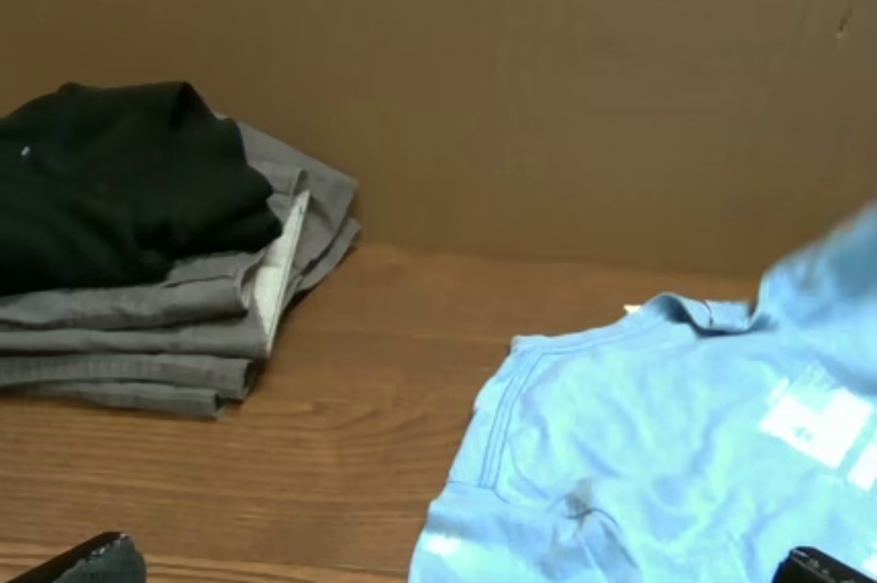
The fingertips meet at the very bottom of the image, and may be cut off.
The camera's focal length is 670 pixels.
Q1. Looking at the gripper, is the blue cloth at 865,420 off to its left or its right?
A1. Right

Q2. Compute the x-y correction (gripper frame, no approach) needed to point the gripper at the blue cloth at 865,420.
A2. Right 263 mm, down 165 mm

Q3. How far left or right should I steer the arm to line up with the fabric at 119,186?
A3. Left 215 mm

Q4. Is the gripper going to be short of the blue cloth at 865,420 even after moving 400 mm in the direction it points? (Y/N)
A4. N

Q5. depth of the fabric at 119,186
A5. 411 mm

